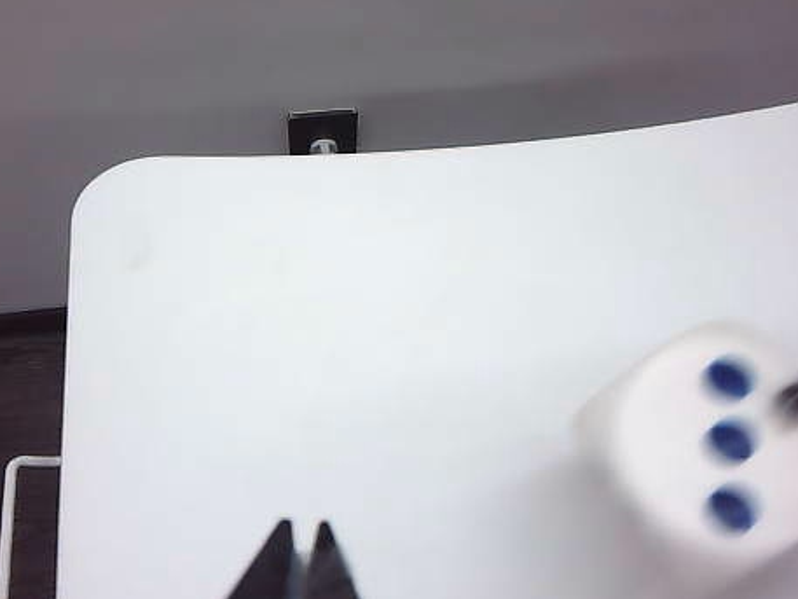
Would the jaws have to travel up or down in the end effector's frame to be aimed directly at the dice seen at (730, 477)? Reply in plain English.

For pointing at the dice seen at (730, 477), the required vertical shift in the gripper frame is down.

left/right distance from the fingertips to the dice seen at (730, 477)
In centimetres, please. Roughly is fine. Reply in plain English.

I need to move sideways to line up with the dice seen at (730, 477), and the move is 13cm right.

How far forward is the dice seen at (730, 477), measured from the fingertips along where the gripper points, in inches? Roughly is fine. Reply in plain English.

Moving straight along its axis, the tool tip reaches the level of the dice seen at (730, 477) after 5in.

